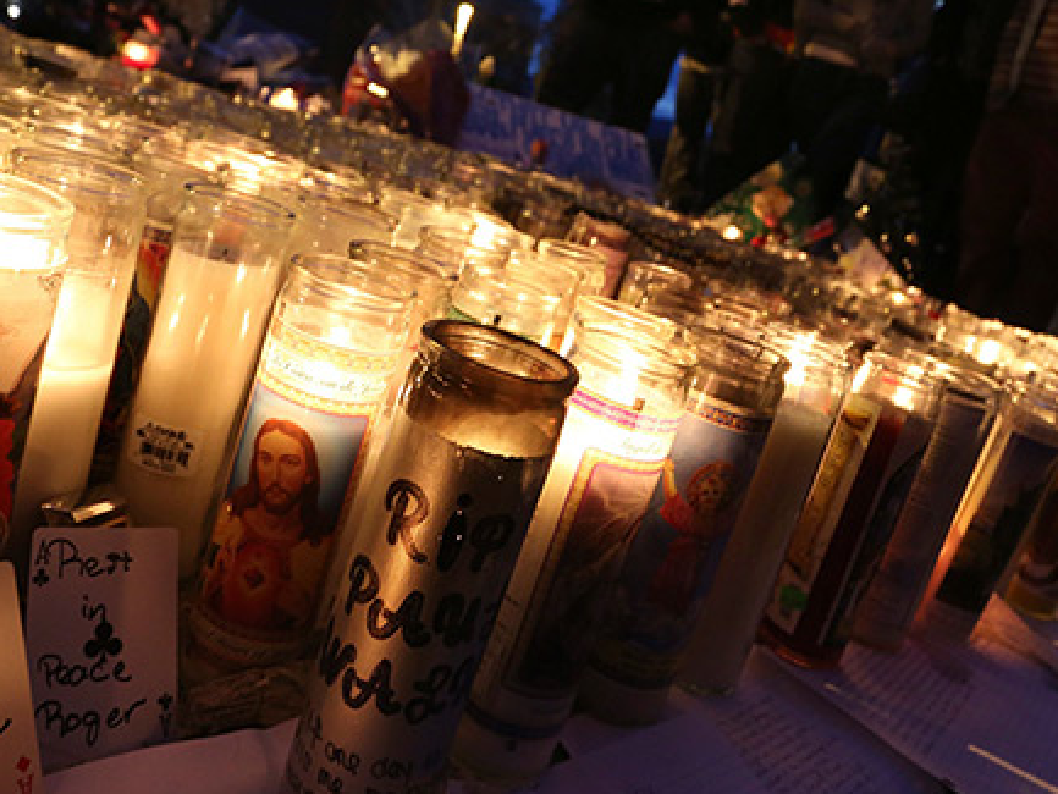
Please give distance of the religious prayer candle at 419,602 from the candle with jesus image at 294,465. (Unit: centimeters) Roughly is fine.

10 centimeters

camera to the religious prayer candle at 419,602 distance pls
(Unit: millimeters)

360 millimeters

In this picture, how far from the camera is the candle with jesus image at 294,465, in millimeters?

438 millimeters

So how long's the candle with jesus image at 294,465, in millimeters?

189 millimeters

